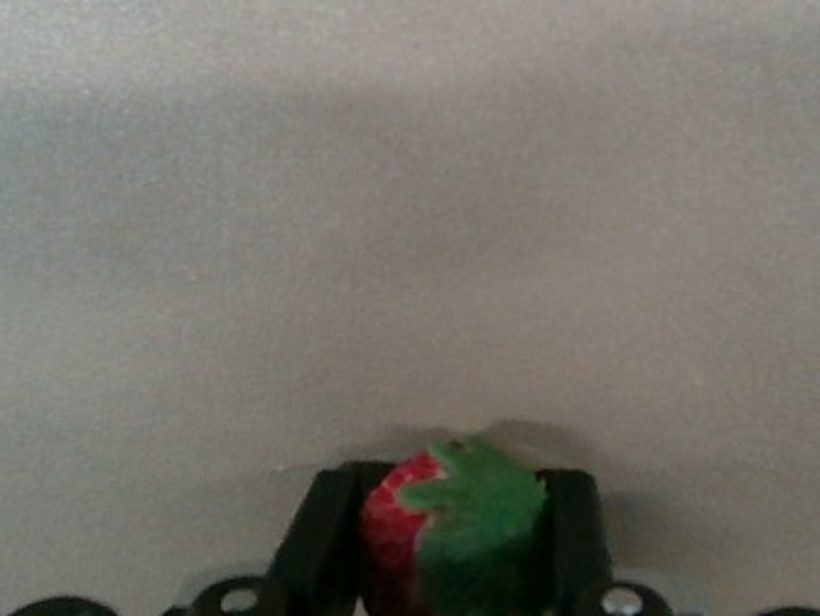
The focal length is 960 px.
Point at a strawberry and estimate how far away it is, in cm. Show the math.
Location: (448, 526)
Opposite edges: (364, 554), (538, 554)
Span in the image = 538 - 364 = 174 px
Real span ~ 2.6 cm
Depth = focal length * real span / span in the image = 960 * 2.6 / 174 = 14.3 cm
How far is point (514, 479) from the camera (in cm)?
14.5
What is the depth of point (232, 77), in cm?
14.4
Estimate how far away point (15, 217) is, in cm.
15.1
